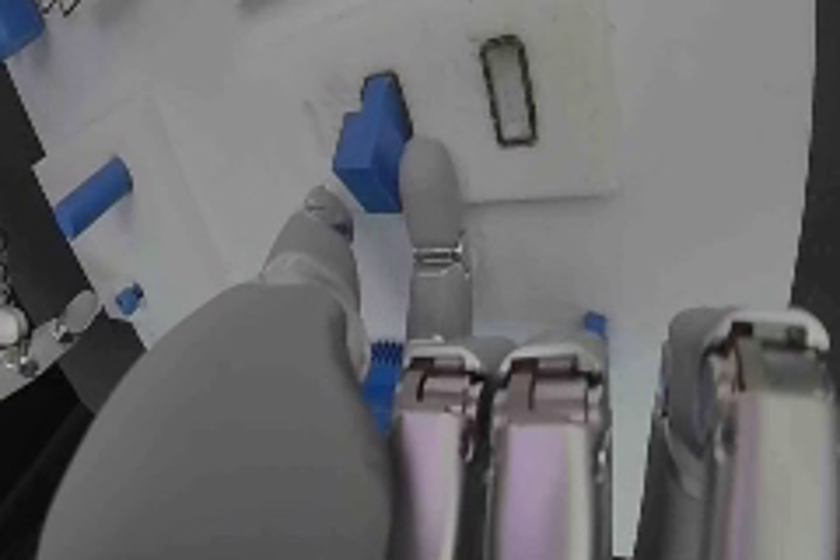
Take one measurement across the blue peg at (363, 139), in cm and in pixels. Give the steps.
True size ≈ 1.9 cm
Edges: (340, 136), (406, 146)
Size in pixels = √((406 − 340)² + (146 − 136)²) = 67 px
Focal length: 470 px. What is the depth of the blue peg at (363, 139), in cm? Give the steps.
Depth = focal length × true size ÷ size in pixels = 470 × 1.9 ÷ 67 = 13.3 cm
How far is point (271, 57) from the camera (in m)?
0.147
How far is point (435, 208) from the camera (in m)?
0.129
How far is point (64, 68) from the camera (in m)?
0.224
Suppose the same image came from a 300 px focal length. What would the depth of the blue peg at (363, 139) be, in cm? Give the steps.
Depth = focal length × true size ÷ size in pixels = 300 × 1.9 ÷ 67 = 8.5 cm
